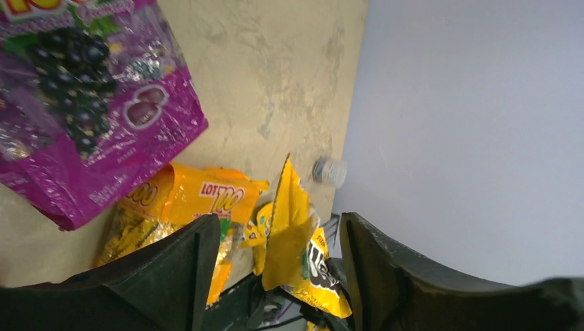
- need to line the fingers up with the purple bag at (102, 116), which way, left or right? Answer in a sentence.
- Measured against the claw, the purple bag at (102, 116) lies left.
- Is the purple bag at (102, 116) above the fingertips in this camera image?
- Yes.
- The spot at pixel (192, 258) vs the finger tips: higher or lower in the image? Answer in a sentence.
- In the image, the spot at pixel (192, 258) appears lower than the finger tips.
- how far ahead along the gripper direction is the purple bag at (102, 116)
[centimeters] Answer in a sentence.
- The along-axis distance from the fingertips to the purple bag at (102, 116) works out to 7.9 cm.
